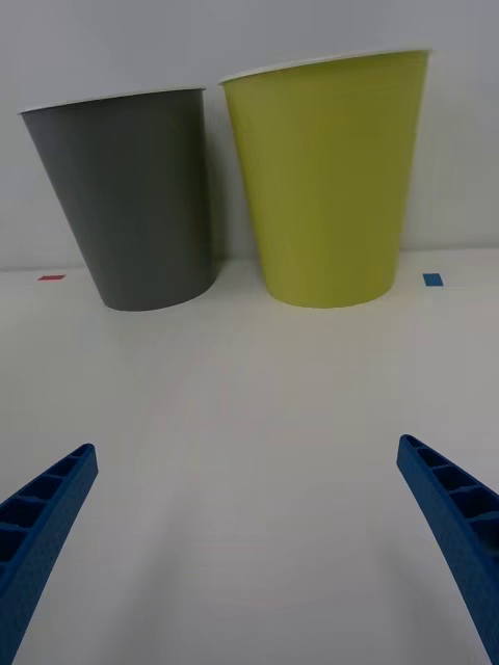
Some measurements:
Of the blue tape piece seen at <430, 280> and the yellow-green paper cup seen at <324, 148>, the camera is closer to the yellow-green paper cup.
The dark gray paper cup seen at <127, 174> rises 22.1 cm from the table.
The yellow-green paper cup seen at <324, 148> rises 22.5 cm from the table.
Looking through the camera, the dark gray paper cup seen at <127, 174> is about 40.3 cm away.
